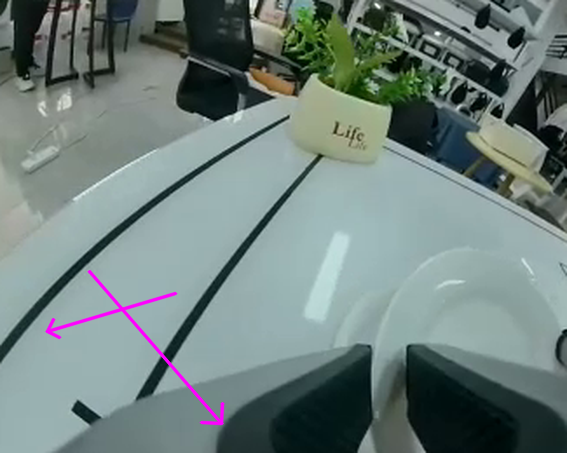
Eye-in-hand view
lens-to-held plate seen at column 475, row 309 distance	11.6cm
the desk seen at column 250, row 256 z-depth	18.6cm
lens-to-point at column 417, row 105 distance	159.8cm
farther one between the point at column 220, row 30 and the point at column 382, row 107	the point at column 220, row 30
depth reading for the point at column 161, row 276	16.3cm
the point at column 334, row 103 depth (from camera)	27.2cm
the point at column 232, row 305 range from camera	15.7cm
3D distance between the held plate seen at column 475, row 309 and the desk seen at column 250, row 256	14.6cm
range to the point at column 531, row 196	149.3cm
